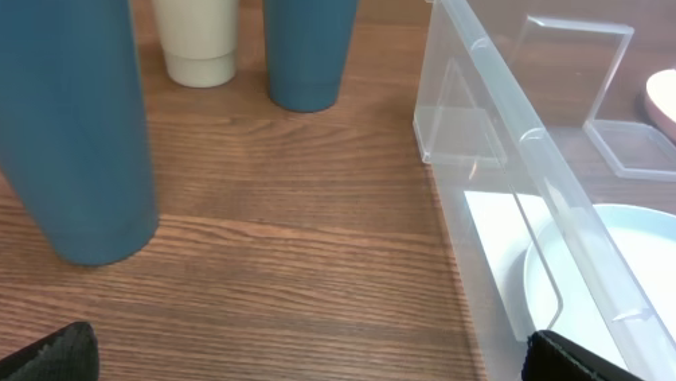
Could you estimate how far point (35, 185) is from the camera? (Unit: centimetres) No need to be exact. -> 20 centimetres.
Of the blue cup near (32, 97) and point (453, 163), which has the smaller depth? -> The blue cup near (32, 97).
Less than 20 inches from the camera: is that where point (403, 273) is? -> Yes.
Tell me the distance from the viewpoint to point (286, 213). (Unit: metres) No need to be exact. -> 0.31 metres.
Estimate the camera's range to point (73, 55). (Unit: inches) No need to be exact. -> 6 inches.
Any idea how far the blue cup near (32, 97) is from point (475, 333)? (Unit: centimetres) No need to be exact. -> 25 centimetres.
